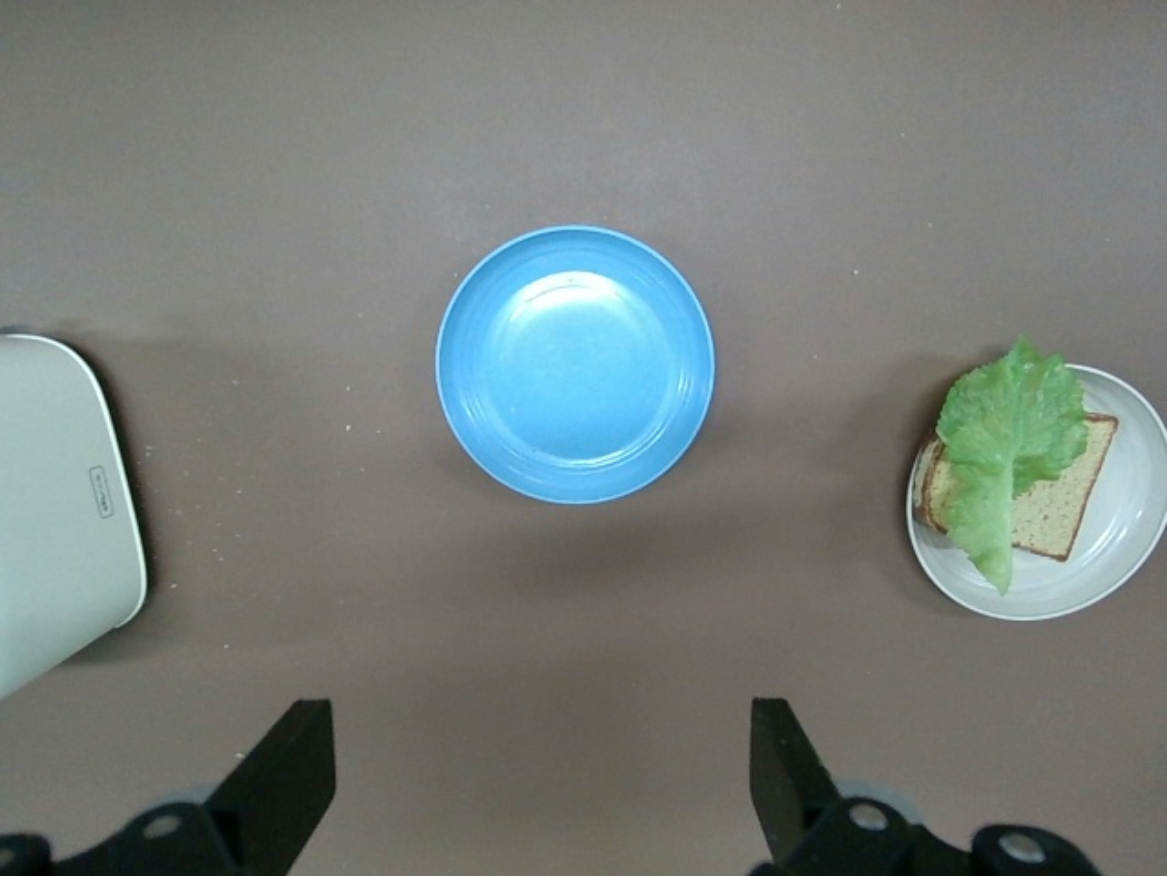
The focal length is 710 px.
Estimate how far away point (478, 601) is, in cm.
56.5
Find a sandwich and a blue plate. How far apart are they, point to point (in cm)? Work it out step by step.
Sandwich: at (1011, 460), depth ≈ 46.6 cm
Blue plate: at (573, 338), depth ≈ 51.6 cm
Difference in the image plane ≈ 30.5 cm
Depth difference = 51.6 − 46.6 = 5.0 cm
Distance = √(difference in the image plane² + depth difference²) = √(30.5² + 5.0²) = 30.9 cm
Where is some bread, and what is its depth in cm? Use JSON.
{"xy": [1051, 510], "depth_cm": 52.3}
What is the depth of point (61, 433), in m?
0.474
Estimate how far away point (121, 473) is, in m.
0.526
